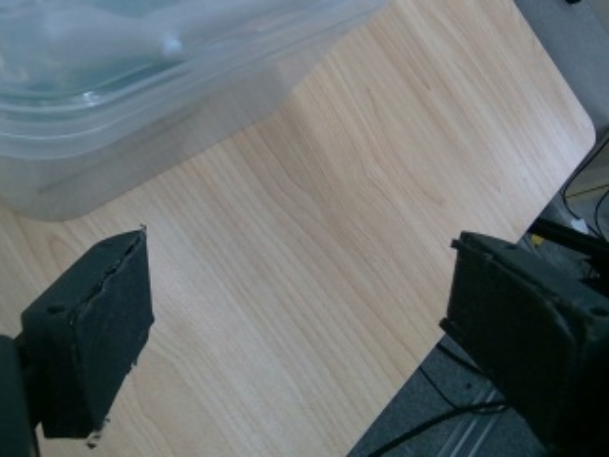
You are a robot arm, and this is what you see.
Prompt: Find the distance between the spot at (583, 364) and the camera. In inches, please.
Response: 2.6 inches

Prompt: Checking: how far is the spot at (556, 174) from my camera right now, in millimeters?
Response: 388 millimeters

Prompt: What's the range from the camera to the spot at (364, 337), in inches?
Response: 9.7 inches

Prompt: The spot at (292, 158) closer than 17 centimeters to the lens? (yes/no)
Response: no

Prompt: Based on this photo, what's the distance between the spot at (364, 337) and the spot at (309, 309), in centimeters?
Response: 4.0 centimeters

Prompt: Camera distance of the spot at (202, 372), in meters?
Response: 0.198 meters

